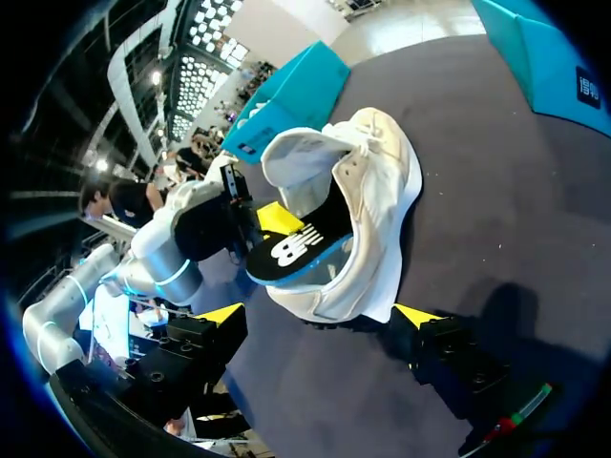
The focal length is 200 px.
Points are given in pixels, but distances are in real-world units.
the point at (342, 130) ↔ the point at (305, 176) distance	81 millimetres
depth reading for the point at (367, 79)	368 millimetres
distance from the point at (367, 79) to the point at (435, 185)	359 millimetres
the point at (345, 292) depth value	149 millimetres
distance camera to the point at (342, 130)	203 millimetres
the point at (224, 170) camera range	202 millimetres
the point at (305, 176) distance from viewpoint	173 millimetres
depth at the point at (435, 185)	198 millimetres
